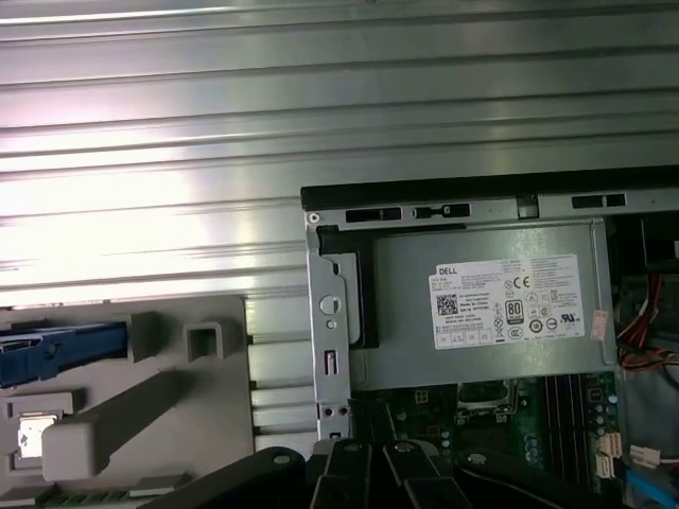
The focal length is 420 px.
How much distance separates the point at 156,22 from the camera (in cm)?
37.6

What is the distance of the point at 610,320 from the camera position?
0.698ft

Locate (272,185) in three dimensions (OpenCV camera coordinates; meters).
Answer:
(-0.060, -0.066, 0.372)

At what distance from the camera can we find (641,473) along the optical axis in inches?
14.09

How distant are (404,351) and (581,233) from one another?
0.110 meters

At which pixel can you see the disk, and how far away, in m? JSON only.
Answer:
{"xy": [51, 352], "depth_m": 0.237}

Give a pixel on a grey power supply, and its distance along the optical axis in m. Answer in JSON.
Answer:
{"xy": [487, 309], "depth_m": 0.212}

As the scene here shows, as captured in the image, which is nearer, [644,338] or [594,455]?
[644,338]

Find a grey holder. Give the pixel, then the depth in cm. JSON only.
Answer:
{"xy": [138, 403], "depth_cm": 28.7}

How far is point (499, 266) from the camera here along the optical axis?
21.3cm

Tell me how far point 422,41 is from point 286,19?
0.125m

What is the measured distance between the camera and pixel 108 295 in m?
0.365

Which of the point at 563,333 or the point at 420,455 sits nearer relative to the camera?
the point at 420,455

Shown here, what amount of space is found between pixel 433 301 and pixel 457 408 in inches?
6.89

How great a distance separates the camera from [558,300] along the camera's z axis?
0.698ft

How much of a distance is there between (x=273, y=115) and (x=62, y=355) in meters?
0.249

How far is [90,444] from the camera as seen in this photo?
0.219m

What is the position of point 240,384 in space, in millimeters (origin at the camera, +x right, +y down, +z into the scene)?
(-85, 107, 359)

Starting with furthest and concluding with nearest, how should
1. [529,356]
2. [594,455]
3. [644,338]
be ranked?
[594,455] → [644,338] → [529,356]

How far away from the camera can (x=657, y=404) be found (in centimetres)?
36.5
